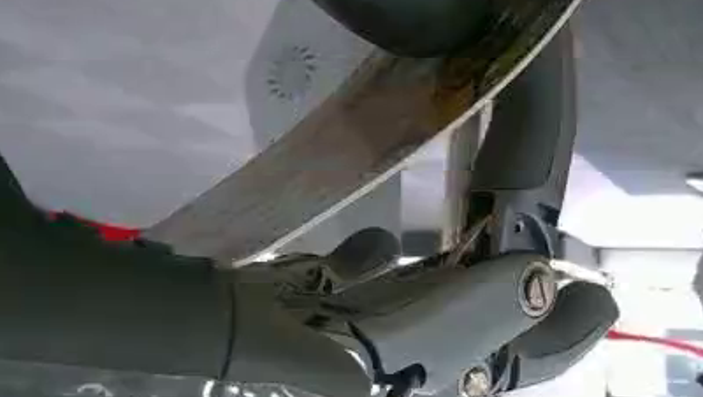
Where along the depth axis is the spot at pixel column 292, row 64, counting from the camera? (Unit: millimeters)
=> 1205 mm.
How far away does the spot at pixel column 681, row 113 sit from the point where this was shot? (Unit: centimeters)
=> 259 cm.
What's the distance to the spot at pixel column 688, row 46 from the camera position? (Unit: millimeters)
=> 2044 mm.
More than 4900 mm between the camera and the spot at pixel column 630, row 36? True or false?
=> False.
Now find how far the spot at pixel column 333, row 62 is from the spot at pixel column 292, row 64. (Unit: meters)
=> 0.08 m.
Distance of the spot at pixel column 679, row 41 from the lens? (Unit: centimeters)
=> 202 cm.
